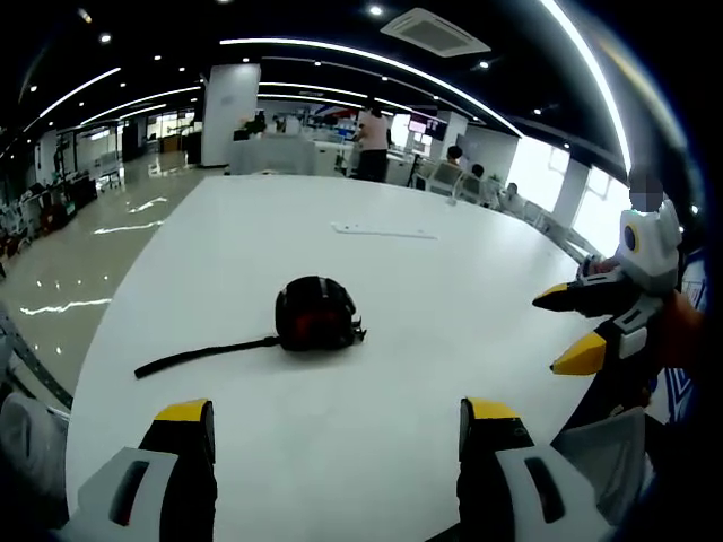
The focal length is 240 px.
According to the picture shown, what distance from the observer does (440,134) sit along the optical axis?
13.280 ft

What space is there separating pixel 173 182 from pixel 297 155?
12.472ft

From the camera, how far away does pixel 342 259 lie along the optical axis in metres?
0.469

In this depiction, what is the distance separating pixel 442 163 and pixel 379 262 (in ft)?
10.847

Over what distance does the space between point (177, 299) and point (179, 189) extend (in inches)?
153.76

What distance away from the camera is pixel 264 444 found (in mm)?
183

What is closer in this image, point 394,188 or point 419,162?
point 394,188

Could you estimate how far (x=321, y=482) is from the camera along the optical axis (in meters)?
0.163

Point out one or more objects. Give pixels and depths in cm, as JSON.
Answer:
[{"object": "tape measure", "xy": [318, 315], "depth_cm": 24.7}]

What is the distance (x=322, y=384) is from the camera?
251mm

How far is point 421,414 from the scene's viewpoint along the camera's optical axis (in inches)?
9.29

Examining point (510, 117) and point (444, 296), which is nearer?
point (444, 296)

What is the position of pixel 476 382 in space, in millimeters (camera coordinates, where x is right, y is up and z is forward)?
(178, -134, 280)

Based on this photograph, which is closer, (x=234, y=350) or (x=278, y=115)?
(x=234, y=350)

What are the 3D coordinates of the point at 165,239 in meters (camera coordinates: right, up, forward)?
(-0.407, 0.103, 0.416)

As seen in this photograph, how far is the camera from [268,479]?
0.510ft

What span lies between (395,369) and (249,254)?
32.7 cm

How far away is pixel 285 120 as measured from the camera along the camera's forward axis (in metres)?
4.495
